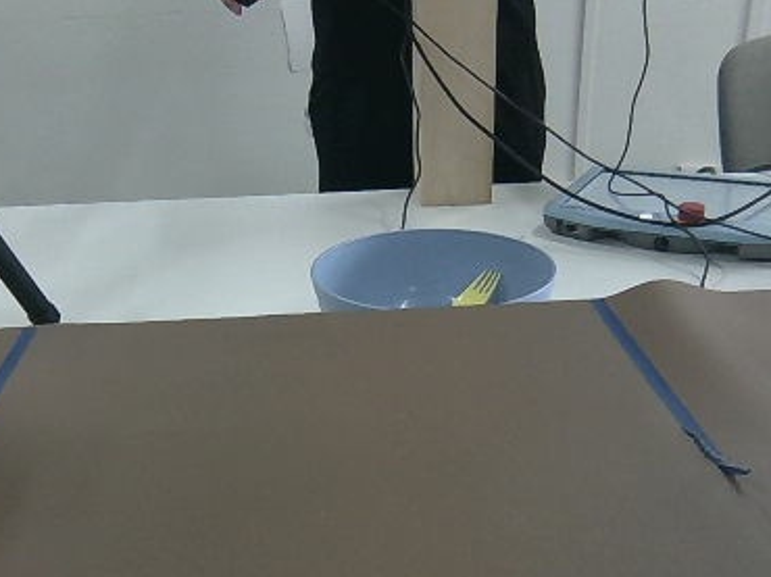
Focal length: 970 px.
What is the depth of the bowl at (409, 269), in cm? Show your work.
Actual size ≈ 19.6 cm
Opposite edges: (311, 273), (552, 263)
Size in pixels = √((552 − 311)² + (273 − 263)²) = 241 px
Depth = focal length × actual size ÷ size in pixels = 970 × 19.6 ÷ 241 = 78.9 cm
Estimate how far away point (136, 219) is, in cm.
124.0
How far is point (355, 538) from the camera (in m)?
0.446
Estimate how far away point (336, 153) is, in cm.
160.9
